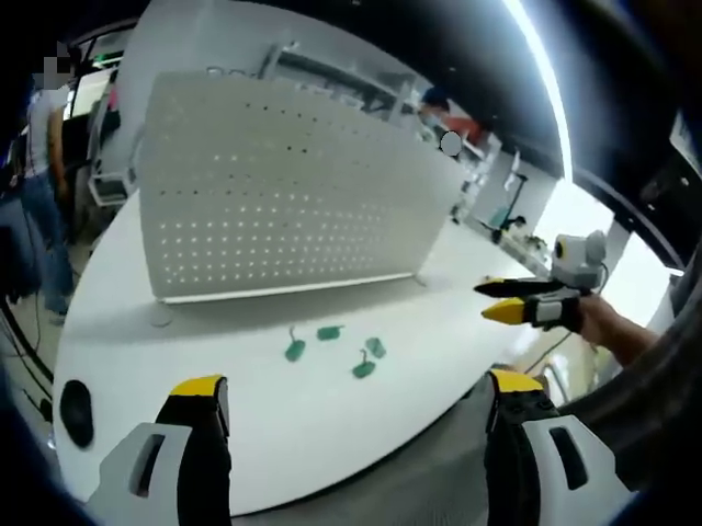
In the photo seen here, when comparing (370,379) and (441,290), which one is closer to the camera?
(370,379)

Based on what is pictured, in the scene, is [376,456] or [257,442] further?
[376,456]

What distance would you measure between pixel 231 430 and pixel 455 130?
470.9 centimetres

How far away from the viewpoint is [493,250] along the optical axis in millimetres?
1542

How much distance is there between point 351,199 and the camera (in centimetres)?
42.5

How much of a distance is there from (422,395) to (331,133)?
46.5 centimetres

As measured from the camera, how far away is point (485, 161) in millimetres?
3992

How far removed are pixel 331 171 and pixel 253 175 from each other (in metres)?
0.13

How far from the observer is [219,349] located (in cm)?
30.5

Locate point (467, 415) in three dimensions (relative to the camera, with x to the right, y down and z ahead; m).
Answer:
(0.210, 0.275, 0.329)

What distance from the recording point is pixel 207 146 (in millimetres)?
232

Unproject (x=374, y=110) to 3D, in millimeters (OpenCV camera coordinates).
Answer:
(282, -2181, 2685)

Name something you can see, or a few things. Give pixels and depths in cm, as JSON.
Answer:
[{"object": "large white perforated mounting plate", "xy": [274, 186], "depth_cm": 32.8}, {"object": "white worktop", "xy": [274, 416], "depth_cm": 25.2}]

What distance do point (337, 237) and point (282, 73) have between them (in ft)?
8.52

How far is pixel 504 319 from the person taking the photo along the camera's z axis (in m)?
0.22

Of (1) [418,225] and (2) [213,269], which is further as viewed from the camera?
(1) [418,225]

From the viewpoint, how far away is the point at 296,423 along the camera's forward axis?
255mm

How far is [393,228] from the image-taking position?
541 mm
